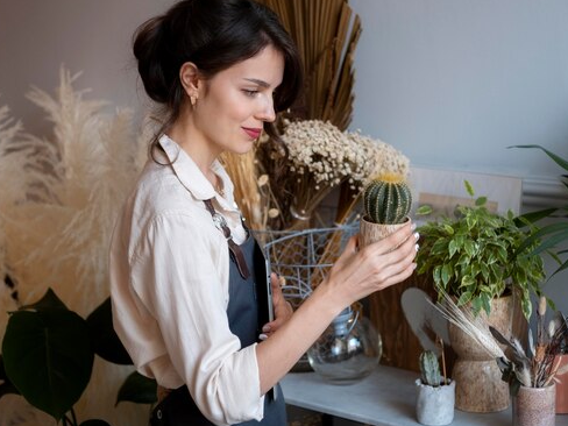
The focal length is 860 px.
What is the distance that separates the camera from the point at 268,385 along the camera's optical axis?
1.26 m

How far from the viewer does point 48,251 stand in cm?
231

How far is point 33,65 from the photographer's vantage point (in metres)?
3.06

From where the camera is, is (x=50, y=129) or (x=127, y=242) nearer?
(x=127, y=242)

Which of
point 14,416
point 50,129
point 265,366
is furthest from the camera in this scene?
point 50,129

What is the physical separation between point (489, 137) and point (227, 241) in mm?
791

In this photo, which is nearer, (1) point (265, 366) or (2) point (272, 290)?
(1) point (265, 366)

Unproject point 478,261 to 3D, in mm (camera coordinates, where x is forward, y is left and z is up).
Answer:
(1678, -377, -94)

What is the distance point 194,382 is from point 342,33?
113cm

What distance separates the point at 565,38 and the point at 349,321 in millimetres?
752

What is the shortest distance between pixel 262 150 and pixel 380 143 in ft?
0.90

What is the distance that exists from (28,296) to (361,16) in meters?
1.16

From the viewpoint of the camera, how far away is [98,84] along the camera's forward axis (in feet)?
9.38

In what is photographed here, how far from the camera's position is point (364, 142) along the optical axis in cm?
195

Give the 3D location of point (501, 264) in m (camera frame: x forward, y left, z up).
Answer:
(1.72, -0.43, -0.10)

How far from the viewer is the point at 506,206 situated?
1.89 meters

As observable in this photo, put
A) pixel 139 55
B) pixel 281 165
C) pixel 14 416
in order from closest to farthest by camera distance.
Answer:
pixel 139 55
pixel 281 165
pixel 14 416

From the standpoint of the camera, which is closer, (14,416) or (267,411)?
(267,411)

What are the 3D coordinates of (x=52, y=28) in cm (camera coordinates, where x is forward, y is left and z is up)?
(295, 80, 64)

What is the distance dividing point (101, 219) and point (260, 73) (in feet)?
3.32

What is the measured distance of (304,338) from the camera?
4.19 feet

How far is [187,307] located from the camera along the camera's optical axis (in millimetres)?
1245

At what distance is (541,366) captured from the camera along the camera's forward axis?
161 cm
